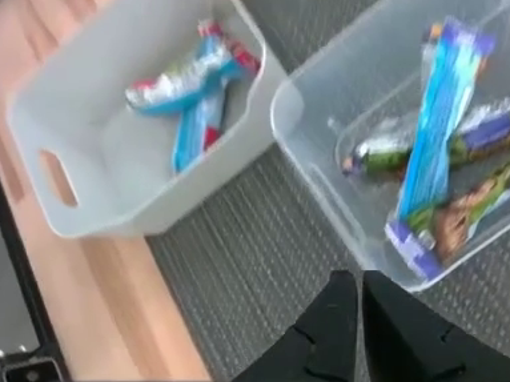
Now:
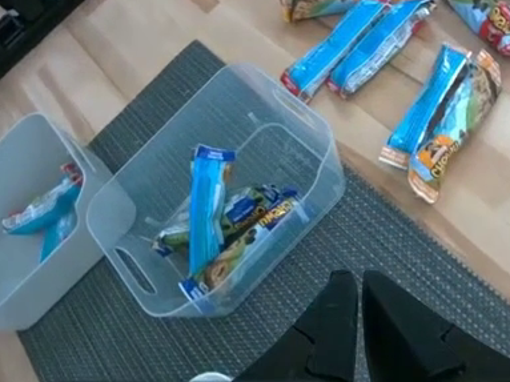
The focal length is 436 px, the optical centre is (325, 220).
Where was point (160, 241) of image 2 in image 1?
[358, 158]
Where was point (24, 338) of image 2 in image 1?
[154, 246]
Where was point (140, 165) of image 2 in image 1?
[351, 42]
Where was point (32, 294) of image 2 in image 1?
[172, 201]
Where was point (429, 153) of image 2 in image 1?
out of view
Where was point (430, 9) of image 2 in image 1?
out of view
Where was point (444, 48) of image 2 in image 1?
out of view
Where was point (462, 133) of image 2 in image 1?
out of view
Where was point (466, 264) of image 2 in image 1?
out of view
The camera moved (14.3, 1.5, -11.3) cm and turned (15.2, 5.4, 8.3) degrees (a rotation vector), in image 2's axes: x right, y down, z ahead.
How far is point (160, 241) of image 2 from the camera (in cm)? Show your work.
Same point in image 1: (358, 158)
Lens distortion: small
Without the rotation = (358, 158) rotated by (-15.2, -5.4, -8.3) degrees = (316, 273)
Parallax in x = 316 - 160 = 156 px
Pixels from centre = 316 - 325 = -9 px
Depth = (focal length * move right - pixels from centre * move ahead) / parallax = (436 * 14.3 - (-9) * (-11.3)) / 156 = (6234.8 - 101.7) / 156 = 6133.1 / 156 = 39.3 cm
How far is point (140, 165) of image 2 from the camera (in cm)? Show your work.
Same point in image 1: (351, 42)
Lens distortion: small
Without the rotation = (351, 42) rotated by (-15.2, -5.4, -8.3) degrees = (293, 167)
Parallax in x = 293 - 140 = 153 px
Pixels from centre = 293 - 325 = -32 px
Depth = (focal length * move right - pixels from centre * move ahead) / parallax = (436 * 14.3 - (-32) * (-11.3)) / 153 = (6234.8 - 361.6) / 153 = 5873.2 / 153 = 38.4 cm
